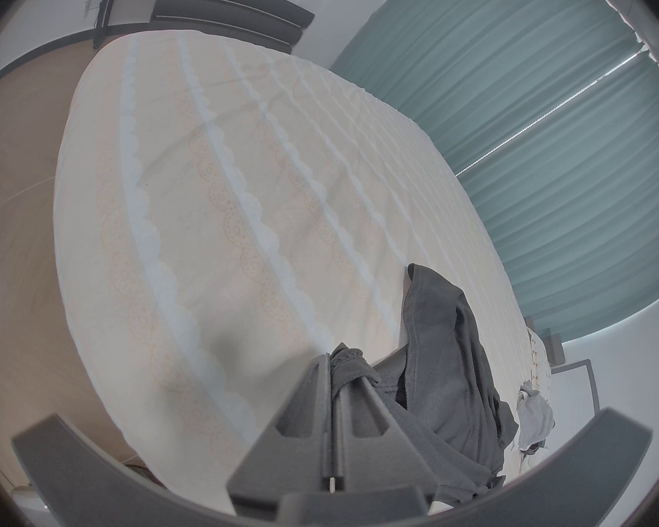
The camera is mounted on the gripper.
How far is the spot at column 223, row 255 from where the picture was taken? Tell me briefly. 12.0 centimetres from the camera.
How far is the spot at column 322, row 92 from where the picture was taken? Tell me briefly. 31.4 centimetres from the camera.
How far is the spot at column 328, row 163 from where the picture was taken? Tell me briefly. 22.6 centimetres from the camera.
